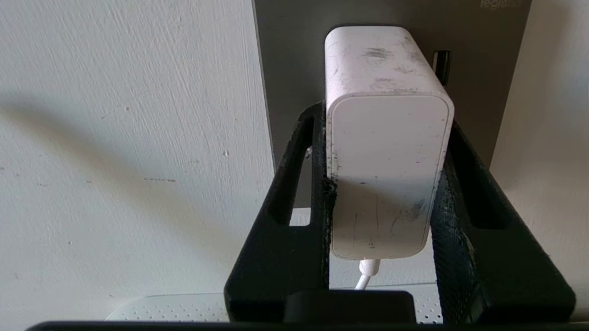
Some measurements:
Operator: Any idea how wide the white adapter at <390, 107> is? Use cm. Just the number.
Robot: 3.0
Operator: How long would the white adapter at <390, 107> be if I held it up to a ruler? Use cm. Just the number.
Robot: 7.3
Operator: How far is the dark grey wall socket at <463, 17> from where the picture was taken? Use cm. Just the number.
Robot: 11.9
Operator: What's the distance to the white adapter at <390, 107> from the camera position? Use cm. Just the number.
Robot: 8.8
